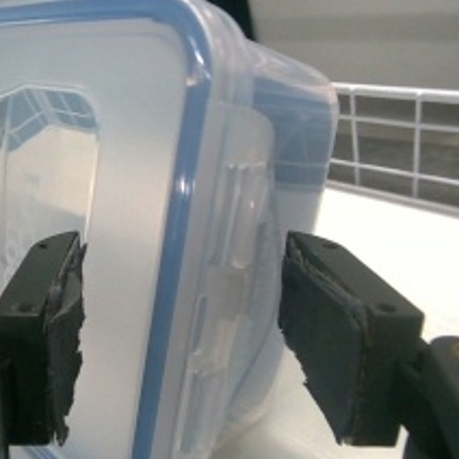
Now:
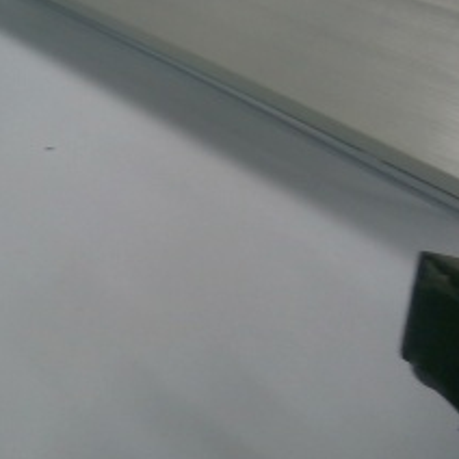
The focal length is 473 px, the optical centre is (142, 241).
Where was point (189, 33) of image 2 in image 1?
out of view
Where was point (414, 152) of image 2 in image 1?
out of view
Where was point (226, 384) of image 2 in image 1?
out of view
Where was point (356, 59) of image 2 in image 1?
out of view
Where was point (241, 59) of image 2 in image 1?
out of view
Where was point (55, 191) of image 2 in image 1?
out of view
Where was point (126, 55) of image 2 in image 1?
out of view
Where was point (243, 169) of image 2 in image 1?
out of view
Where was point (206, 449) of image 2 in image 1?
out of view
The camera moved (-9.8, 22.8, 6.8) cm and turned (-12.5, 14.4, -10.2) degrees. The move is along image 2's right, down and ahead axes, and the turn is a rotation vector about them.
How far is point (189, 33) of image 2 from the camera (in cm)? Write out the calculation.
Match in image 1: out of view, so can't triangulate
Depth by eye ≈ 27.5 cm
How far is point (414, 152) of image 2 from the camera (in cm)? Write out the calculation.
Match in image 1: out of view, so can't triangulate
Depth by eye ≈ 21.5 cm
